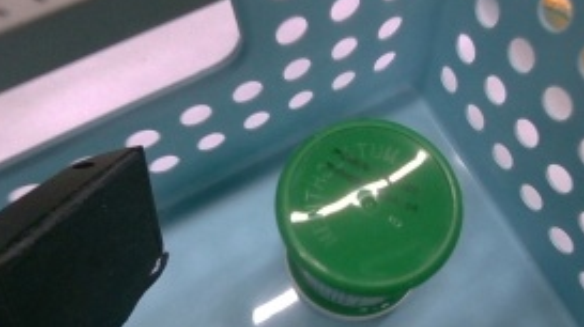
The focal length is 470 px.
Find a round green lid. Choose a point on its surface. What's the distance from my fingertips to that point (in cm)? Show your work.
Where the fingertips would meet: at (375, 187), depth ≈ 10.8 cm
Round green lid: at (369, 197), depth ≈ 9.9 cm
Ahead = object depth - fingertip depth = 9.9 - 10.8 = -0.9 cm
Right of the fingertips ≈ -0.2 cm
Down from the fingertips ≈ 0.3 cm
Distance = sqrt(ahead^2 + right^2 + down^2) = sqrt((-0.9)^2 + (-0.2)^2 + 0.3^2) = 1.0 cm
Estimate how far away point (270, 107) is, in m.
0.136
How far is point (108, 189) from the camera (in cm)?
7.1
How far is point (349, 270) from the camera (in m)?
0.094
